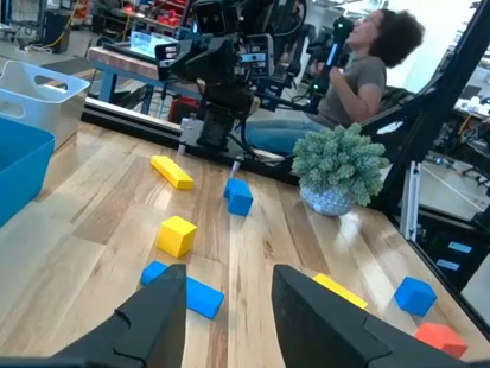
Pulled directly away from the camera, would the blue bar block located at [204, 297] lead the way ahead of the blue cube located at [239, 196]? no
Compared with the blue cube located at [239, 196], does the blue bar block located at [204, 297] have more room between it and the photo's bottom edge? no
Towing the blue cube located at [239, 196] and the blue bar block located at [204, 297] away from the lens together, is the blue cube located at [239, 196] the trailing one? no
